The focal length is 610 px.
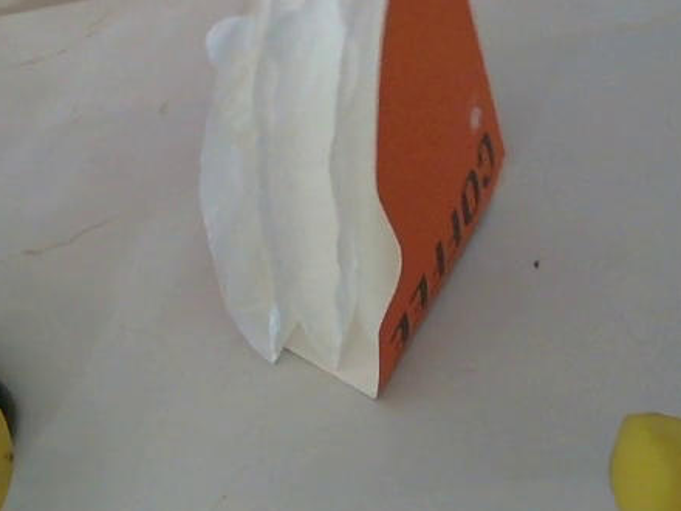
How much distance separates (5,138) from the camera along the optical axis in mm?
351

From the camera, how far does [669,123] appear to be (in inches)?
11.06

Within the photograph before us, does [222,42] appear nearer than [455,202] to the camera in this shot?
Yes

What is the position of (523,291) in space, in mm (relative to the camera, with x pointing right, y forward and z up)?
(72, 245, -14)

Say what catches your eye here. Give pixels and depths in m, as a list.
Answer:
- orange holder (437,130): 0.202 m

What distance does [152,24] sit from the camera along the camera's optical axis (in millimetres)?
393

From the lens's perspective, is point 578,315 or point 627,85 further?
point 627,85

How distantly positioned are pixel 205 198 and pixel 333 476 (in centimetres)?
10.6

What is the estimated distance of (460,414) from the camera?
0.222m

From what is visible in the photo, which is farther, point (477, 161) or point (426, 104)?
point (477, 161)

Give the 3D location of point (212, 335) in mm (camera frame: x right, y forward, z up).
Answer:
(-54, 255, -33)

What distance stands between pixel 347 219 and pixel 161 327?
116 mm

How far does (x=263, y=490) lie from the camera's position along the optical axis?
0.712 feet

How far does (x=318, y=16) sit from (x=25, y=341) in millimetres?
194

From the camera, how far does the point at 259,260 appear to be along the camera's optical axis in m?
0.210

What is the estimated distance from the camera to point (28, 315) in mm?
275

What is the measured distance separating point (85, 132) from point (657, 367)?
0.306 metres

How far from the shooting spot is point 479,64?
0.734 ft
